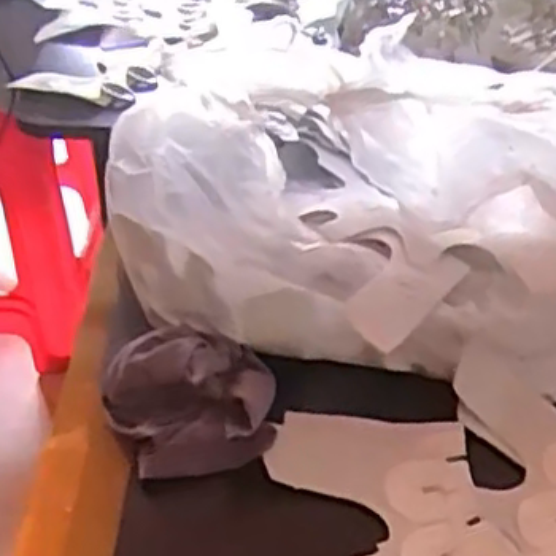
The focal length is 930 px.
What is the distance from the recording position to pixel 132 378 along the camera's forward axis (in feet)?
1.692

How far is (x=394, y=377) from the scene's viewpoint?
54.2 centimetres

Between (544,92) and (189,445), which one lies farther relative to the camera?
(544,92)

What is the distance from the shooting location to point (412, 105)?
1.902 feet

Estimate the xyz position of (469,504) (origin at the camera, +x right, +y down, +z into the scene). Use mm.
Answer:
(97, 114, 481)

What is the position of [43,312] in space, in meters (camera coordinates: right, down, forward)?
(-0.369, 0.053, 1.481)

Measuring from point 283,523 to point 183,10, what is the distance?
1.976ft

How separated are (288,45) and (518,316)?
0.224 metres

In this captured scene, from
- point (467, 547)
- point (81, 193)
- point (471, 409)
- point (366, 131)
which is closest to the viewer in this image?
point (467, 547)

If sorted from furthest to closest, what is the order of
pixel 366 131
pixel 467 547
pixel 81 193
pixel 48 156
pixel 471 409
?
pixel 81 193 > pixel 48 156 > pixel 366 131 > pixel 471 409 > pixel 467 547

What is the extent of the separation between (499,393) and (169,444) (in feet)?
0.616

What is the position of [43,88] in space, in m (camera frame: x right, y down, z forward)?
(-0.210, -0.170, 0.827)

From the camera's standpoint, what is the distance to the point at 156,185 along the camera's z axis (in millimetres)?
536

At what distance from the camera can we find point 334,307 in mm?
528

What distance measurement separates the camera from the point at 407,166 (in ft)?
2.000

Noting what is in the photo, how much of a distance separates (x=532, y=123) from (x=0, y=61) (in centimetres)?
85.3

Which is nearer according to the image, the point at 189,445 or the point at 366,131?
the point at 189,445

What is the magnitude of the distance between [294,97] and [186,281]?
154mm

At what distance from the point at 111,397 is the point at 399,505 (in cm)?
16.3

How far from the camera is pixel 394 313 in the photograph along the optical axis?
1.735 feet

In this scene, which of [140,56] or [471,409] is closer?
[471,409]

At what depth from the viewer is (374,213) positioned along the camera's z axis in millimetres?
584

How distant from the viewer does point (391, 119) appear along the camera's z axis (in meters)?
0.587
